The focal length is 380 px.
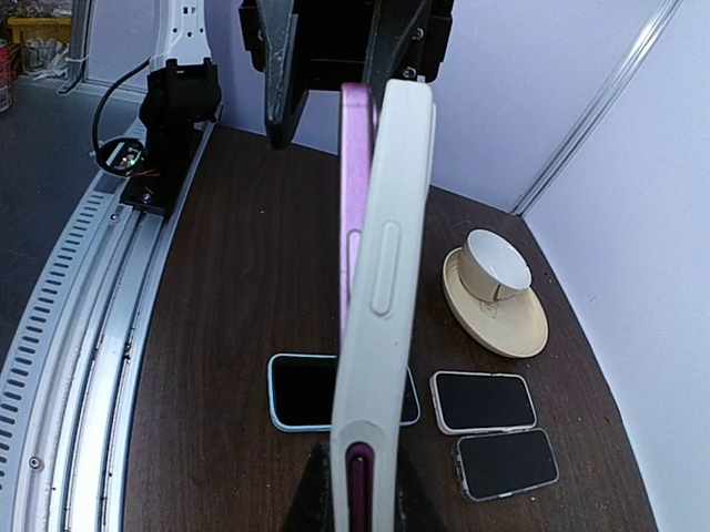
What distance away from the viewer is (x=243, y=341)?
13.60 inches

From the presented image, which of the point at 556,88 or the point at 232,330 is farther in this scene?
the point at 556,88

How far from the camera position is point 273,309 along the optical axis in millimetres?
386

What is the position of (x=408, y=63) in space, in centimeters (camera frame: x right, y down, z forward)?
(2.2, -9.1, 15.5)

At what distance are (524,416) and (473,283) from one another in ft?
0.642

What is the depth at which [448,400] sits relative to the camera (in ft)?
1.265

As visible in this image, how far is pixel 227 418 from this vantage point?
28.9 cm

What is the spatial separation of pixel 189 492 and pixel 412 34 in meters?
0.321

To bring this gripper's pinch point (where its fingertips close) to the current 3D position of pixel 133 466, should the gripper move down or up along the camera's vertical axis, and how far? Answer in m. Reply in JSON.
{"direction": "down", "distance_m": 0.103}

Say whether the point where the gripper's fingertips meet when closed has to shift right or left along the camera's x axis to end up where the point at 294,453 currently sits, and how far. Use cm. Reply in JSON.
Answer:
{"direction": "left", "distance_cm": 5.8}

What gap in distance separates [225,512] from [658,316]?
0.691 m

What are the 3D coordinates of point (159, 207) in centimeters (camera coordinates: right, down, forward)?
(-23.4, -6.4, 39.3)

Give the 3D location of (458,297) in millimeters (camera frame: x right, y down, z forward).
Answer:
(138, 48, 515)

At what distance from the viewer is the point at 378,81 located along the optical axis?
0.373 feet

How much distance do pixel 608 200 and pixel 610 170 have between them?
6.7 cm

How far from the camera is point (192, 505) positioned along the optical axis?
22.6 centimetres

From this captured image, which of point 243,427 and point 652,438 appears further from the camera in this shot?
point 652,438

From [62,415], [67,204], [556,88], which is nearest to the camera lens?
[62,415]

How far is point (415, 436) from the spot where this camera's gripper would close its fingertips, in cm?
29.0

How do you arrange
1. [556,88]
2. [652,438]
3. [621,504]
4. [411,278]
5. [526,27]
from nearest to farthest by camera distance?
[411,278]
[621,504]
[652,438]
[526,27]
[556,88]

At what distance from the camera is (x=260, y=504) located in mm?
249

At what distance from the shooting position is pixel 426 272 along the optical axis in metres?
0.538

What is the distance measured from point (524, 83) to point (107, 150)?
0.746 m

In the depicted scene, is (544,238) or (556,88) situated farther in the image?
(544,238)

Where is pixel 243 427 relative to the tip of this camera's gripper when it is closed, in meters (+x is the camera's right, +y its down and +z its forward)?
(-0.101, 0.085, 0.197)

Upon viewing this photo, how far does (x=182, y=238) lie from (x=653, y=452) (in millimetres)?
782

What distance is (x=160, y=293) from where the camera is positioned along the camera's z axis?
0.338 metres
